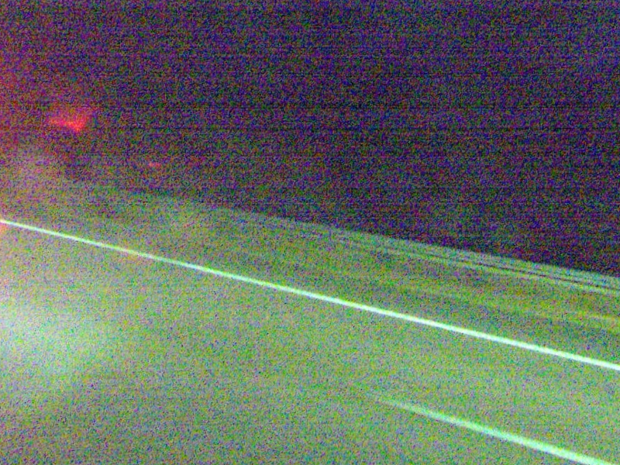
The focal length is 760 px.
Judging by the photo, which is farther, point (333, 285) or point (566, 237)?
point (566, 237)

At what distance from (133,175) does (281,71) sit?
20.5ft

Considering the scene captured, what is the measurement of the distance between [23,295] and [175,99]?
16.5m

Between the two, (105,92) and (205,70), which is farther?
(105,92)

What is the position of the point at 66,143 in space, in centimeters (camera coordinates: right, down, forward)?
(-909, -322, 2918)

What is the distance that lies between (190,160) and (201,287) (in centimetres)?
2034

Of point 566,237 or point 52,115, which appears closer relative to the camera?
point 566,237

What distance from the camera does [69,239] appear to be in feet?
45.0

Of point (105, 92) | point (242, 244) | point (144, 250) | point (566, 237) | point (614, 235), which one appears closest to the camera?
point (144, 250)

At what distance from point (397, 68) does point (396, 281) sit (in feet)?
29.4

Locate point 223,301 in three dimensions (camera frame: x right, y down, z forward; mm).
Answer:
(-1027, 799, 9403)

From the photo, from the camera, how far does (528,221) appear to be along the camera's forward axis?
61.9 ft

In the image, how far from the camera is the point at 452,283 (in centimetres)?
1367

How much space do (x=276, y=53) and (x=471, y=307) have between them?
13097 millimetres

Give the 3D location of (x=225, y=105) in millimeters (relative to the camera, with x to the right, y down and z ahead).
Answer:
(-2738, -3991, 24930)

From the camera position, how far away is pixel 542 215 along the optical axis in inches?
781

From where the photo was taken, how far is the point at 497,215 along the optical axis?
71.2 ft

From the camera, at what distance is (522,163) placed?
59.8 feet

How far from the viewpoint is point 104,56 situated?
3079 centimetres

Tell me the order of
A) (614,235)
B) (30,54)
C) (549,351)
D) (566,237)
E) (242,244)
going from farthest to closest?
(30,54) > (566,237) > (614,235) > (242,244) > (549,351)

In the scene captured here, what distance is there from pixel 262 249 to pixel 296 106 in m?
13.0

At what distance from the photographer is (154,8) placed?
2628 cm

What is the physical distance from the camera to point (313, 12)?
84.5 feet
